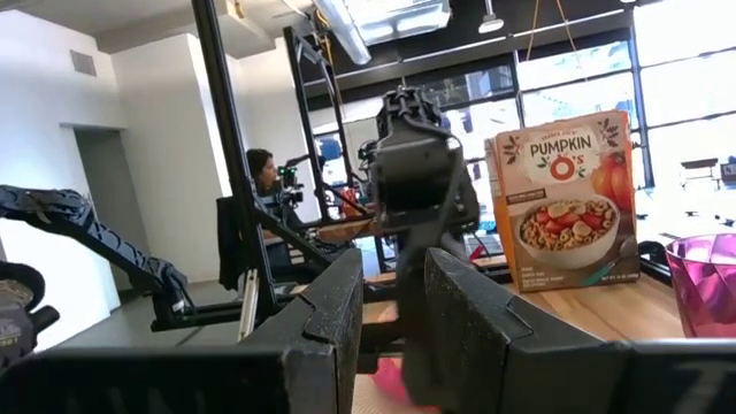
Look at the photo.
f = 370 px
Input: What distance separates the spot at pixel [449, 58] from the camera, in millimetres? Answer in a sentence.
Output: The spot at pixel [449, 58] is at a depth of 4875 millimetres.
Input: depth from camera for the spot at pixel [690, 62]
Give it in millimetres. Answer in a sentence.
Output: The spot at pixel [690, 62] is at a depth of 4303 millimetres.
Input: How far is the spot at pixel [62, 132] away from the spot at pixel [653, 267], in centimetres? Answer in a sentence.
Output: The 3D distance between the spot at pixel [62, 132] and the spot at pixel [653, 267] comes to 461.3 centimetres.
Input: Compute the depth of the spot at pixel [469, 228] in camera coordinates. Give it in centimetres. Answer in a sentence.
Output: The spot at pixel [469, 228] sits 29.5 centimetres from the camera.
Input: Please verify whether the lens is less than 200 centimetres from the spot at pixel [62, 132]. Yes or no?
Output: no
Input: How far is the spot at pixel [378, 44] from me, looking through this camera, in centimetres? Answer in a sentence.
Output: From where the picture was taken, the spot at pixel [378, 44] is about 498.8 centimetres away.
